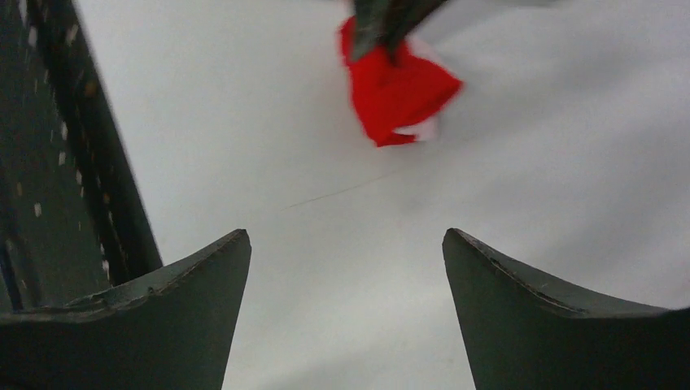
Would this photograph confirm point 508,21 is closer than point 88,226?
No

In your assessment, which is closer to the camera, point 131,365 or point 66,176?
point 131,365

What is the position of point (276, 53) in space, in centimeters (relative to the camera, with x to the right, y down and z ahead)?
(-5.8, -11.6, 28.1)

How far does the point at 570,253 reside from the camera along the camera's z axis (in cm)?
28.6

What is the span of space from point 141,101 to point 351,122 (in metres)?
0.161

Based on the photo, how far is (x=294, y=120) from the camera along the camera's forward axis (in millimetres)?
276

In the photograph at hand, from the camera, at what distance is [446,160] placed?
285 mm

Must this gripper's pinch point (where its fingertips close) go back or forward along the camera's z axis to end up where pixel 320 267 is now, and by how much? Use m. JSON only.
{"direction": "forward", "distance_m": 0.115}

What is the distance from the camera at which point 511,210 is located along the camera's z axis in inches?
11.24

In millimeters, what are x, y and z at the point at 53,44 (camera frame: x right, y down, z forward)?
(-224, -116, 264)

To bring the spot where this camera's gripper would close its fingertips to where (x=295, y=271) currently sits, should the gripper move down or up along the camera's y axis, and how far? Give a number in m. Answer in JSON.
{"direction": "down", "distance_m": 0.039}

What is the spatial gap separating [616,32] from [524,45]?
93 millimetres

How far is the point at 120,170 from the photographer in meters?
0.258

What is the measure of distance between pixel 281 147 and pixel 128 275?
0.473ft

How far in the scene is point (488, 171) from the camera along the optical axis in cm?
28.8

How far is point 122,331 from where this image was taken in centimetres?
6.5

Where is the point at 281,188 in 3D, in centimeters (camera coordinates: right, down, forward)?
(-5.1, -0.6, 26.8)

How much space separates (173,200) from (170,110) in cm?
7.0

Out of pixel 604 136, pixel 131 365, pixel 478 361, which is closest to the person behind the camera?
pixel 131 365

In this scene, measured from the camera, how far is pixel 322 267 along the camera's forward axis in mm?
264

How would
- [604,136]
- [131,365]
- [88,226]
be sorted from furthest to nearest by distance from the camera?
[604,136]
[88,226]
[131,365]

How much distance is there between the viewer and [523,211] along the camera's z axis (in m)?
0.287

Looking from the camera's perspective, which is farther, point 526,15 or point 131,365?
point 526,15

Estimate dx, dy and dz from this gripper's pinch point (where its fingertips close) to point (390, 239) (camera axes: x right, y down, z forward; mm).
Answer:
(33, 16, 123)

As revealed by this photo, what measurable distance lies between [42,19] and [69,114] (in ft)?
0.257

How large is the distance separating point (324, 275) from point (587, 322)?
0.706 feet

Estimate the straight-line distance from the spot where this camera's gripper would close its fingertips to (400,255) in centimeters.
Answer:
13.2
